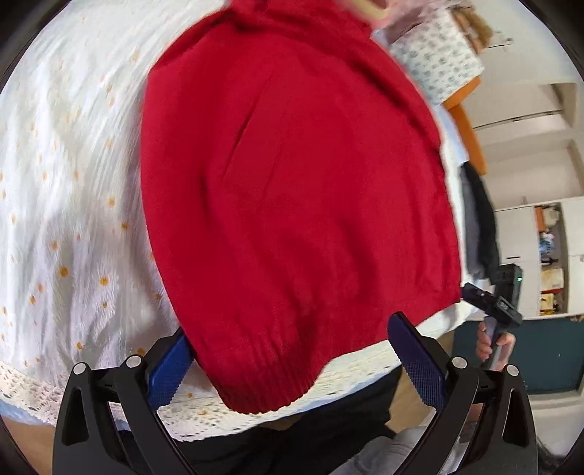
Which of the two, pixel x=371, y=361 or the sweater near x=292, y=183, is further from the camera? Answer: pixel x=371, y=361
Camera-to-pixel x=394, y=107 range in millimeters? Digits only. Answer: 310
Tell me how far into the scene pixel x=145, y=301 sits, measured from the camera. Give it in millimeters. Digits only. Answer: 108
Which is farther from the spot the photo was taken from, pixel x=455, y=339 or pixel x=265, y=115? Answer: pixel x=455, y=339
